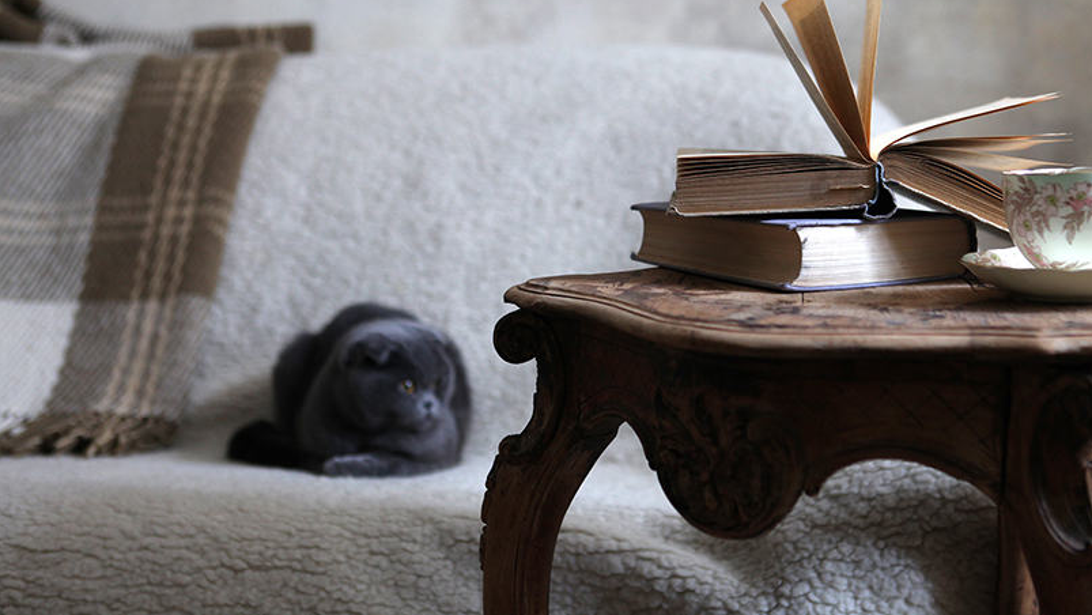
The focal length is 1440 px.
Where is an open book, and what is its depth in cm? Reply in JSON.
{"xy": [856, 142], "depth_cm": 93.2}
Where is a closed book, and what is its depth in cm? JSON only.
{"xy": [807, 246], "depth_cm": 87.6}
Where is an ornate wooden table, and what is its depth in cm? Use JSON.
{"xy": [846, 406], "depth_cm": 80.0}
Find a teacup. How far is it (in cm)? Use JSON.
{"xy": [1085, 212], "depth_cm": 84.5}
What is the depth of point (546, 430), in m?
0.92
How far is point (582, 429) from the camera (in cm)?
91.5
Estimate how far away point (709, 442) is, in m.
0.81
